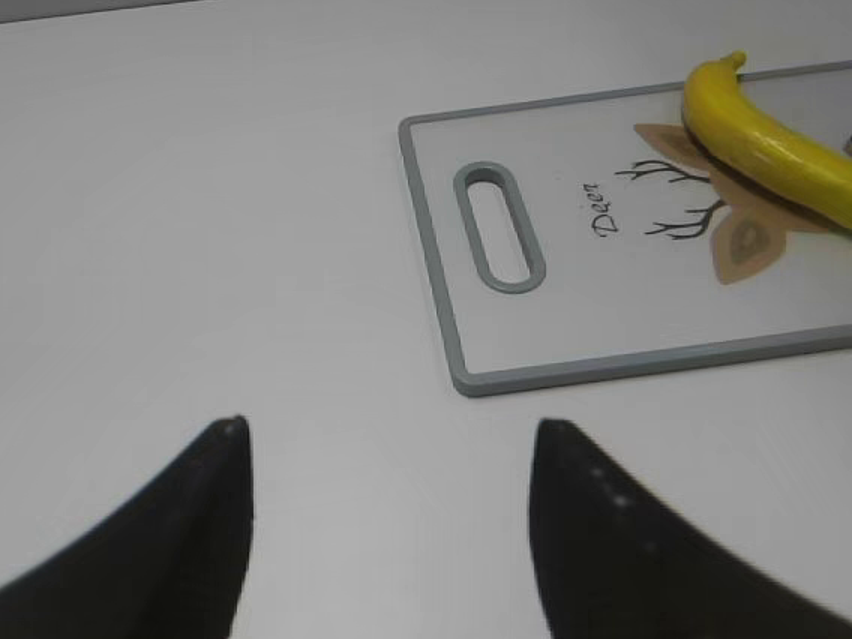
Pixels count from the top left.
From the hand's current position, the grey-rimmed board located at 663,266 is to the right.
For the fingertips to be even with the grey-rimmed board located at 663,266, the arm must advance 0.30 m.
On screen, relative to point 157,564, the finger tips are higher.
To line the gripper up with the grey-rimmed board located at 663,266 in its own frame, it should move 0.16 m to the right and 0.07 m down.
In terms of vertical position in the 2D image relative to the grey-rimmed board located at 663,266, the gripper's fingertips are further down.
